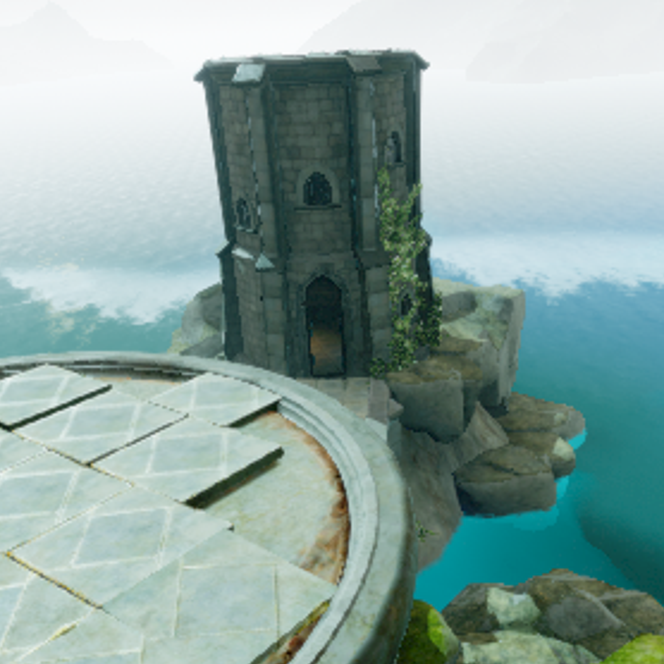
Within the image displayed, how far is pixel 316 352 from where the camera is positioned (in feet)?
99.4

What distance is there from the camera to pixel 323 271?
2660 centimetres

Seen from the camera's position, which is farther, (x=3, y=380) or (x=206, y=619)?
(x=3, y=380)

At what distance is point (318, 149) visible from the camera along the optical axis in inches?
1010

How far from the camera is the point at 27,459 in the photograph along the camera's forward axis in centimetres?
524

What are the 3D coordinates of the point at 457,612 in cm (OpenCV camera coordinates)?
(348, 773, 1995)

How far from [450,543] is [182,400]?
70.6 ft

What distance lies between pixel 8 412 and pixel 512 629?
16.2 metres

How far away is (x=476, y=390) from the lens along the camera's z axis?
27959 mm

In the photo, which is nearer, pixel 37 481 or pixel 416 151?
pixel 37 481

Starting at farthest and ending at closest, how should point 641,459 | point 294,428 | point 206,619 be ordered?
point 641,459, point 294,428, point 206,619

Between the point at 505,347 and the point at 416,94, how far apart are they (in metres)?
11.3

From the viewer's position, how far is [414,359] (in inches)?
1118

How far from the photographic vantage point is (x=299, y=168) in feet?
84.8

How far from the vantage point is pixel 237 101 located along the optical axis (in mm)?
26280

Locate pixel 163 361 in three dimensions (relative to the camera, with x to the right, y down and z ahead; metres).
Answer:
(-1.46, 0.30, 6.87)

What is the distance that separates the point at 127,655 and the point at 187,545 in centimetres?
93

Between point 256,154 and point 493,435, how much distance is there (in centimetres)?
1364

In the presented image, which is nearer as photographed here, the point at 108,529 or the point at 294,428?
the point at 108,529

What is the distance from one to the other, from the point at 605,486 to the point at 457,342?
45.0ft

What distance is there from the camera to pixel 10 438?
5.58 metres

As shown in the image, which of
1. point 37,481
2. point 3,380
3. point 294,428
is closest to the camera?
point 37,481

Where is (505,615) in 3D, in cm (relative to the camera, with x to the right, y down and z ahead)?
(465, 754, 1922)
